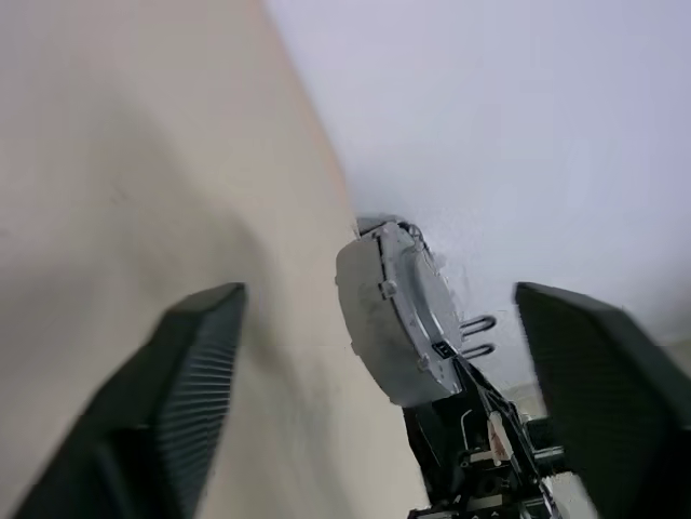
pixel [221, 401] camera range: 0.08 m
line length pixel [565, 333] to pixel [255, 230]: 0.24 m
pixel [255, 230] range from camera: 0.30 m
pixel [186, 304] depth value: 0.08 m
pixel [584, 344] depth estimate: 0.08 m
